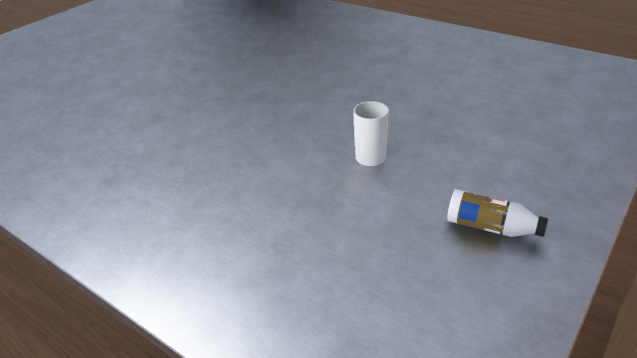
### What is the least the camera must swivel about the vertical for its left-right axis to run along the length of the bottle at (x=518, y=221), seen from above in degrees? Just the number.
25

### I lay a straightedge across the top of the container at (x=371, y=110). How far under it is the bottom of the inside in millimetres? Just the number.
98

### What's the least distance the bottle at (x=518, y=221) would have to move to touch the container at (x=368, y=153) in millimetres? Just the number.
169

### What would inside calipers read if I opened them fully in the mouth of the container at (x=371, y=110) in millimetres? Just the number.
58

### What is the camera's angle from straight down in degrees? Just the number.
52

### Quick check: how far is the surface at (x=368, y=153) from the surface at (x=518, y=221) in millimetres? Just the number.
292

